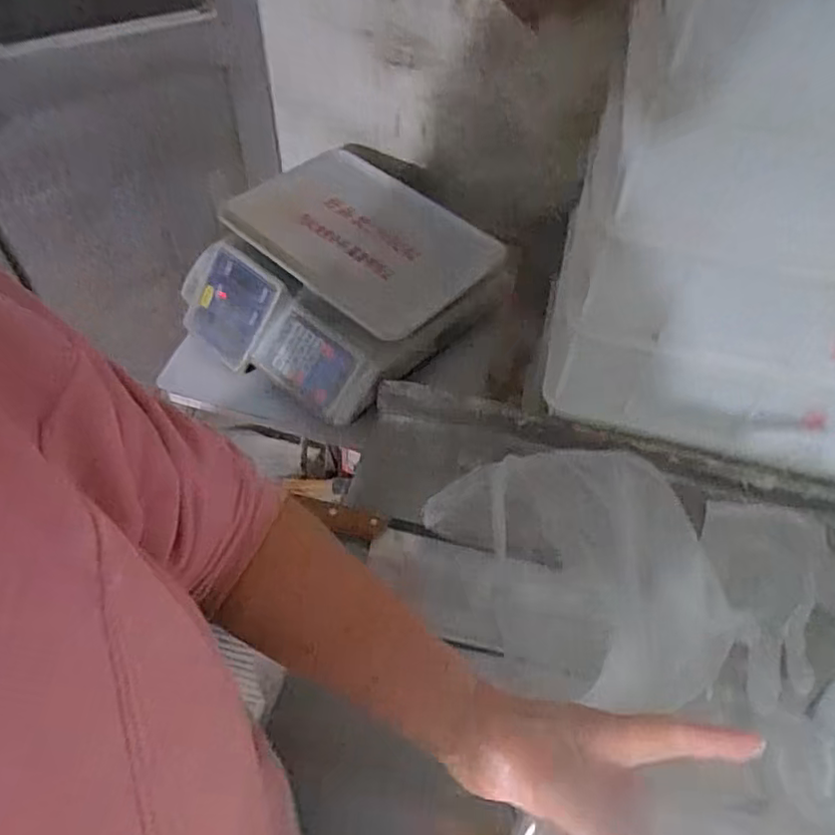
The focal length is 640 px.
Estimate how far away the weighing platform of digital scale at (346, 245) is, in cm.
82.8
